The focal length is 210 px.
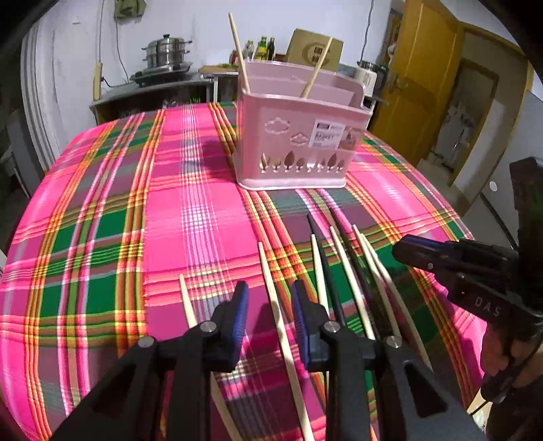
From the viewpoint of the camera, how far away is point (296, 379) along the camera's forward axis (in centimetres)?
11.6

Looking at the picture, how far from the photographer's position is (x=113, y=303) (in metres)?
0.127

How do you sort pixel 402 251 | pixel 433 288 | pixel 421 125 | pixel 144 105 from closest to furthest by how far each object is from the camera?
pixel 402 251, pixel 433 288, pixel 144 105, pixel 421 125

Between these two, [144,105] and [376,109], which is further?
[376,109]

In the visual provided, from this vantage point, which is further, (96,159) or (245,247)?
(96,159)

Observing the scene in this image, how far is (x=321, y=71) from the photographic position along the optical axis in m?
0.215

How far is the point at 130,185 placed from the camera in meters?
0.216

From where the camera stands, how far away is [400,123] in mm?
1257

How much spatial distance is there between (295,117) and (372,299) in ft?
0.603

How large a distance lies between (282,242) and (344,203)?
10.5 centimetres

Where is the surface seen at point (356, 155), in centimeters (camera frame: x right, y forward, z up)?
(16.1, 34.2, 14.4)

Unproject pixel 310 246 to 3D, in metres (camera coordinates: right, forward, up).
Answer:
(0.039, 0.192, -0.012)

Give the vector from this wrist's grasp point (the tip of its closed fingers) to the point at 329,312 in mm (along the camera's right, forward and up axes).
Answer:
(49, 21, -28)

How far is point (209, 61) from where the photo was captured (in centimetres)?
104.5

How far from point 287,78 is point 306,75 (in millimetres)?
26

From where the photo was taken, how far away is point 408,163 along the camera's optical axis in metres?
0.373

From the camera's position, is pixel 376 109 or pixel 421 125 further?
pixel 421 125

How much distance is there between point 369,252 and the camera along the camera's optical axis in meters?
0.192

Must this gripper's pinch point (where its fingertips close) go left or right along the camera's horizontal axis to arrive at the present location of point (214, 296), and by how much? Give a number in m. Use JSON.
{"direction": "left", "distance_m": 0.040}

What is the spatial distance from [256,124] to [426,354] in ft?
0.888

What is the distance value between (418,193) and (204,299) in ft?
1.216

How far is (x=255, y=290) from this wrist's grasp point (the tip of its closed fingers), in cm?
3.0

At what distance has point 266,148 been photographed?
0.202m

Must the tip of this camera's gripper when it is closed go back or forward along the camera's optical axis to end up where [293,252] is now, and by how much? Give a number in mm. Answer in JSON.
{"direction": "forward", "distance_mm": 55}

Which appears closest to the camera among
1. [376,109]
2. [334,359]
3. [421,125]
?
[334,359]

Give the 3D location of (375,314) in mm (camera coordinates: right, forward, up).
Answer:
(92, 153, -70)

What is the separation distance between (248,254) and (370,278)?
0.378 ft
